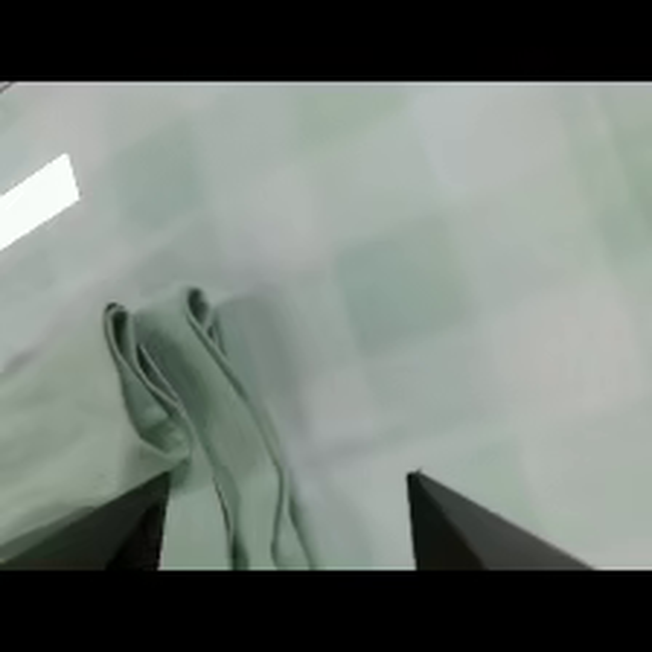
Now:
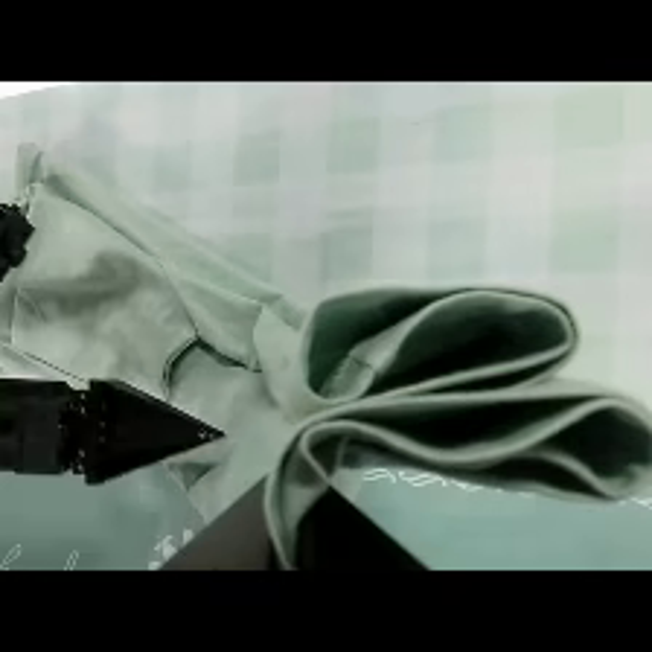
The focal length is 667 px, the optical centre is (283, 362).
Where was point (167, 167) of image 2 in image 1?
out of view
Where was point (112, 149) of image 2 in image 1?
out of view
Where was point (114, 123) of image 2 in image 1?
out of view
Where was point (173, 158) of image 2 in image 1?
out of view
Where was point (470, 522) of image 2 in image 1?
out of view
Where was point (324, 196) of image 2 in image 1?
out of view
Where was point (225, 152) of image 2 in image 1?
out of view
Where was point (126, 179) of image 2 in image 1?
out of view
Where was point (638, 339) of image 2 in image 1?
out of view
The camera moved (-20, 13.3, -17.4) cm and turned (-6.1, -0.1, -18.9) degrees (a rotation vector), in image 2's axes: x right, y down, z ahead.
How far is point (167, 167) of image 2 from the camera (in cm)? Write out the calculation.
In image 1: out of view, so can't triangulate
Depth by eye ≈ 55.6 cm
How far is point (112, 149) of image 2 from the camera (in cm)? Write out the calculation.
In image 1: out of view, so can't triangulate
Depth by eye ≈ 58.2 cm
